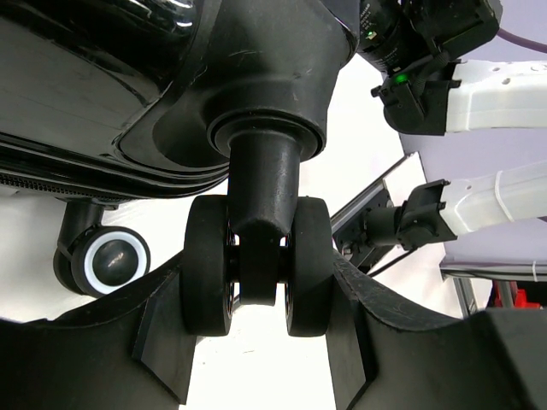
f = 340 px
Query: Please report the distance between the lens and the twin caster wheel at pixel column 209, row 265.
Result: 10.9 centimeters
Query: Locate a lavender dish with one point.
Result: This image doesn't seem to have a lavender dish in it.
